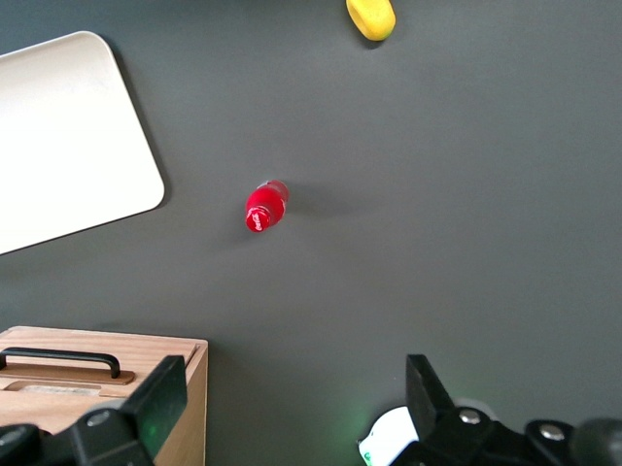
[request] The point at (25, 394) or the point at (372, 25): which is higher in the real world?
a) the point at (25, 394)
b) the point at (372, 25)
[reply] a) the point at (25, 394)
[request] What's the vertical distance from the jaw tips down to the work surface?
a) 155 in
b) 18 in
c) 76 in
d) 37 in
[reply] b) 18 in
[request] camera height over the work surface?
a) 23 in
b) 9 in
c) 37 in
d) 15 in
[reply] a) 23 in
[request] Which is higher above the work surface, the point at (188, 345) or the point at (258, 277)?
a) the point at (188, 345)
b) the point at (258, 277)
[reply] a) the point at (188, 345)
